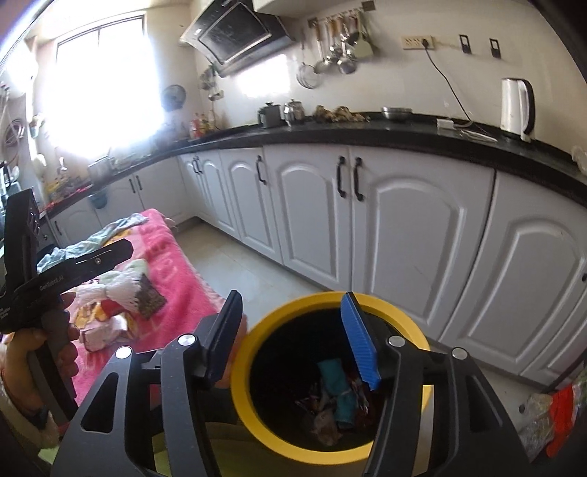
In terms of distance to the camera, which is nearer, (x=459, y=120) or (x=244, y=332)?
(x=244, y=332)

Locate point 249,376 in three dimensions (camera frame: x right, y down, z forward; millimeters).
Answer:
(-58, 186, 267)

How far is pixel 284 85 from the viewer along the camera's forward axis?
1.226 metres

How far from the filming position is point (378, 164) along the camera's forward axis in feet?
1.729

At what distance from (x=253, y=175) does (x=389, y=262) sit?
0.673 meters

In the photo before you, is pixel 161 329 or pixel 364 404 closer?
pixel 161 329

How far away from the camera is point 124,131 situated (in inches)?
61.51

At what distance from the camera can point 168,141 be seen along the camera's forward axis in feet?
6.198

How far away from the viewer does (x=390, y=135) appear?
447 millimetres

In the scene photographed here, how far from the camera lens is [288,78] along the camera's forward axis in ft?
3.864

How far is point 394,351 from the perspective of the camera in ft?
0.236

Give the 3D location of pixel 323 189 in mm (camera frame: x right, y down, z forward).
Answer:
(104, -168, 710)

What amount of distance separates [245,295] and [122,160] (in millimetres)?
1778

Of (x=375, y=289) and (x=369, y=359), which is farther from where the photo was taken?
(x=375, y=289)

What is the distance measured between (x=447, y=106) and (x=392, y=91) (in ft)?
0.901

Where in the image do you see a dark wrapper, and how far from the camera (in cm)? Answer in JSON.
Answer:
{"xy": [150, 299], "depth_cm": 30.4}

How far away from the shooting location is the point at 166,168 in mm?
1607

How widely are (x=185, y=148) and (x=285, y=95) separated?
79.4 centimetres
